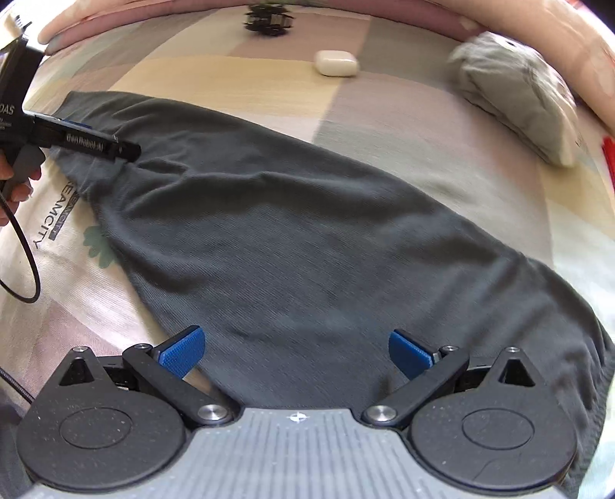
How far away from the viewer does pixel 490,159 sit in cm?
22.4 centimeters
How far away from the viewer does pixel 420,268 sit in cm?
18.2 centimeters
How far away from the viewer does pixel 159,106 sit in cm?
25.6 centimeters
How far away from the viewer does pixel 233,342 sit in cm?
16.6 centimeters
How far away from the viewer does pixel 209,223 sit in cm?
20.0 centimeters
How far away from the viewer does pixel 233,358 sit in cm?
16.3 centimeters
What distance is pixel 313,86 from the camera at in cm?
26.8 centimeters
how far is pixel 209,223 from pixel 159,106 in real life
Answer in cm.
18.1 centimeters
